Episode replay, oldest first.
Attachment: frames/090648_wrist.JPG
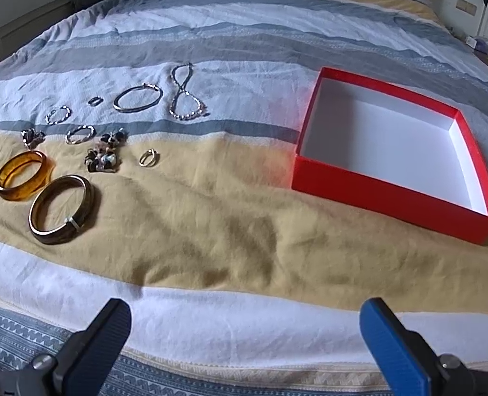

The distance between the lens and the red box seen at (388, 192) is 216 millimetres.
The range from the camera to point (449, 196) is 256 millimetres.
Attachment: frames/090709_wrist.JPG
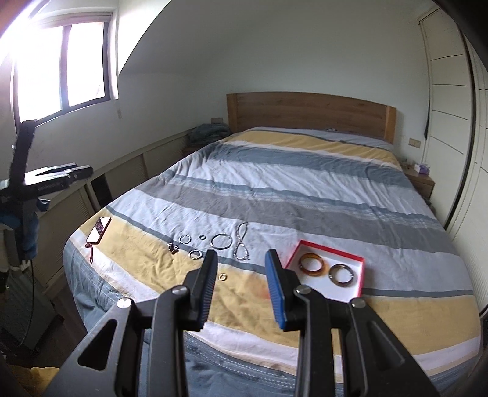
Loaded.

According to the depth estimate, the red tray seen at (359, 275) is 421 millimetres from the camera.
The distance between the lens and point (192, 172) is 1101 millimetres.
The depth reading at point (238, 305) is 397 millimetres.
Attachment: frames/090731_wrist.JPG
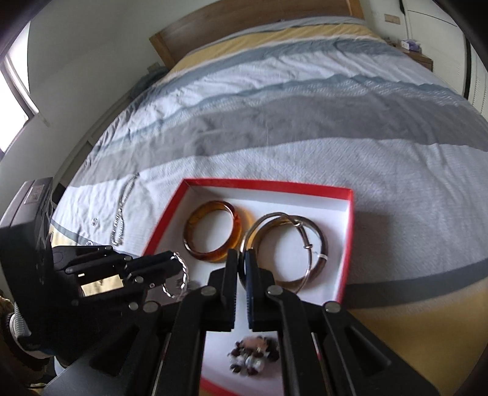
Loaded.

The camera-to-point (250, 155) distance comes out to 264 millimetres.
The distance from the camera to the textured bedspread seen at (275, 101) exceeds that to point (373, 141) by 141 millimetres.
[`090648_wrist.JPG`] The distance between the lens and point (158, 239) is 215 millimetres.
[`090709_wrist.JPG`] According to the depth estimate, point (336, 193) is 806 millimetres from the camera.
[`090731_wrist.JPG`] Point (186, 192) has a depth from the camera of 246 millimetres.
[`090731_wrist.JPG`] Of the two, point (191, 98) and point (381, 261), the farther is point (191, 98).
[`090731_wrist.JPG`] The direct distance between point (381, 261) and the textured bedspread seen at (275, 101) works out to 340 millimetres.
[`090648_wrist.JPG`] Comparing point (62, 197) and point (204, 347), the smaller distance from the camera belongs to point (204, 347).
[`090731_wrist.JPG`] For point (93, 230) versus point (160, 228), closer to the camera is point (160, 228).
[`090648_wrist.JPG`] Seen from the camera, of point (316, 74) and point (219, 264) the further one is point (316, 74).
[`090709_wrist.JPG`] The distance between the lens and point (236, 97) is 1854 millimetres.
